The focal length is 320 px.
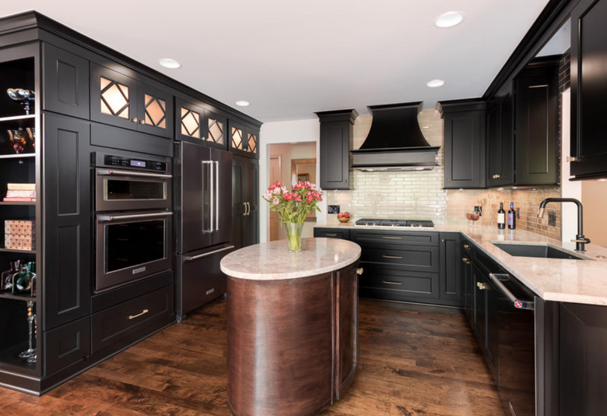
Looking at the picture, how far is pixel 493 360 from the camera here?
2.13 meters

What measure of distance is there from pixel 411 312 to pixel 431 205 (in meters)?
1.61

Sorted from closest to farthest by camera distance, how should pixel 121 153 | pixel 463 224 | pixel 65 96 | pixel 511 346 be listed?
pixel 511 346
pixel 65 96
pixel 121 153
pixel 463 224

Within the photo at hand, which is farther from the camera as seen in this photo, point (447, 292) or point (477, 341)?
point (447, 292)

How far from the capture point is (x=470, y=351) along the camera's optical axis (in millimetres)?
2713

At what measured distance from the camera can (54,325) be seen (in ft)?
7.30

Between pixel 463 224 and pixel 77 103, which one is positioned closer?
pixel 77 103

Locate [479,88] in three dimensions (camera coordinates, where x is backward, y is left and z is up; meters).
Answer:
(-3.59, -2.00, 1.36)

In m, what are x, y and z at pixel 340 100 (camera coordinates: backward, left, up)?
(-4.05, -0.47, 1.38)

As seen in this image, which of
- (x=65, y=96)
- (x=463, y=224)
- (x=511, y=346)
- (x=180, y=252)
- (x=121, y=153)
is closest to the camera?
(x=511, y=346)

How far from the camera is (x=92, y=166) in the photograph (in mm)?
2498

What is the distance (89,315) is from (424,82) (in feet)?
12.5

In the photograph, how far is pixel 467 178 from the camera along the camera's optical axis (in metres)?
4.05

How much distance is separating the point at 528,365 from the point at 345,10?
7.51ft

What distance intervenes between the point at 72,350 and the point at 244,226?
272 cm

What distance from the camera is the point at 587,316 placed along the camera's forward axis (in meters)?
1.22

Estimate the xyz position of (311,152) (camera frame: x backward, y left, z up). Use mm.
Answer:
(-6801, -176, 1197)

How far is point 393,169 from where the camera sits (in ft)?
14.9

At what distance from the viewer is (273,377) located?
171cm

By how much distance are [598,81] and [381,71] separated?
1.86 metres

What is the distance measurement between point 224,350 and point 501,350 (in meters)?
2.10

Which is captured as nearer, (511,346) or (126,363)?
(511,346)

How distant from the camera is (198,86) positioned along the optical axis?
3590 millimetres
